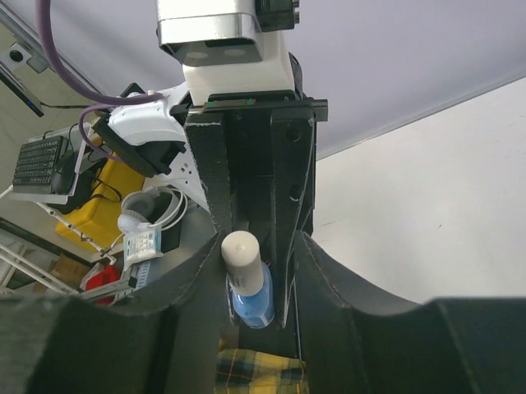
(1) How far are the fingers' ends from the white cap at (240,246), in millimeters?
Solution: Something like 23 mm.
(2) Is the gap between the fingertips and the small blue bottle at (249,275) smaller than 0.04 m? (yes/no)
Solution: Yes
